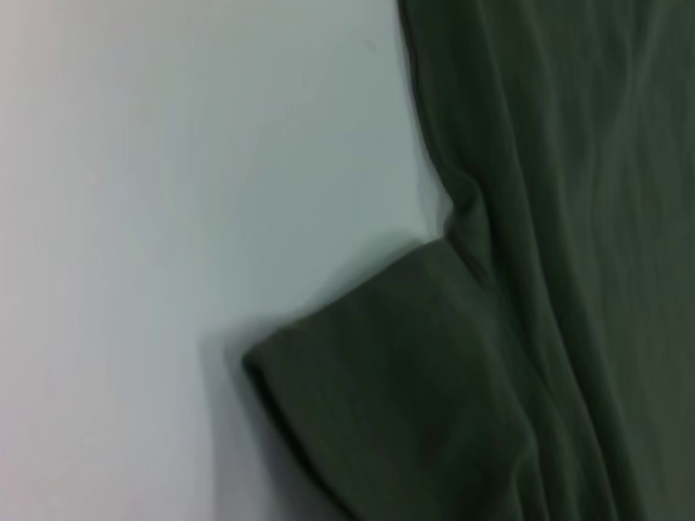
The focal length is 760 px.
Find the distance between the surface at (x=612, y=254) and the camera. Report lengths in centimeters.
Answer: Looks like 29.6 centimeters.
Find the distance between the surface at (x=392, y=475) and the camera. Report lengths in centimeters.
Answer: Looks like 20.9 centimeters.
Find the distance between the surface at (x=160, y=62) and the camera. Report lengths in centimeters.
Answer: Looks like 18.6 centimeters.
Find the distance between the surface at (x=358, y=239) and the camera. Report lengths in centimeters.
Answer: Looks like 21.9 centimeters.
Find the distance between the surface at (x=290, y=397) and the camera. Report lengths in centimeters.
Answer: Looks like 19.0 centimeters.
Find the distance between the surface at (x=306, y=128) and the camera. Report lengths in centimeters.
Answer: Looks like 21.4 centimeters.
